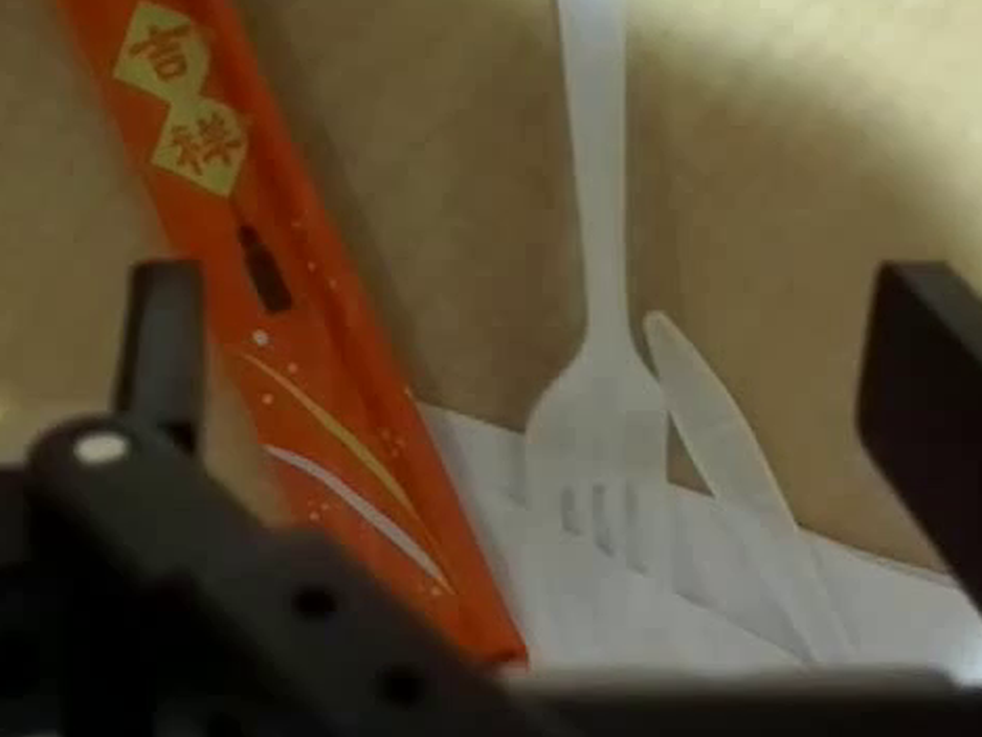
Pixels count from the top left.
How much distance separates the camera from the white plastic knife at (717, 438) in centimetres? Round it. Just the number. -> 27
